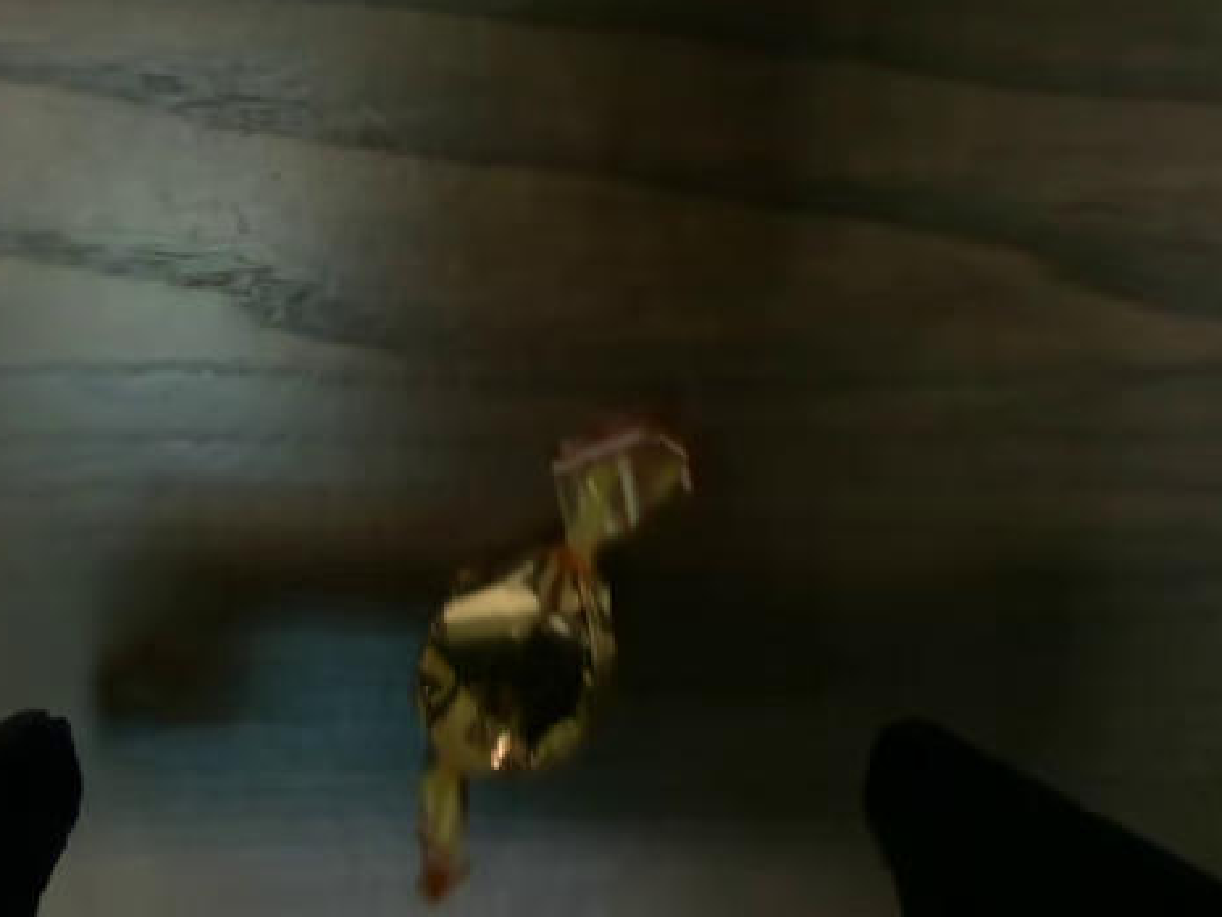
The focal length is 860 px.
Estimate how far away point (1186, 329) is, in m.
0.094
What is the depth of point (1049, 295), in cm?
9.4
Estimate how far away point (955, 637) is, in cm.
10.4
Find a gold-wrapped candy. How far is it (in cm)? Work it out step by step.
Pixel: (519, 660)
Endpoints: (436, 615), (602, 689)
Size in the image = √((602 - 436)² + (689 - 615)²) = 182 px
Real size ≈ 2.0 cm
Depth = focal length × real size / size in the image = 860 × 2.0 / 182 = 9.5 cm
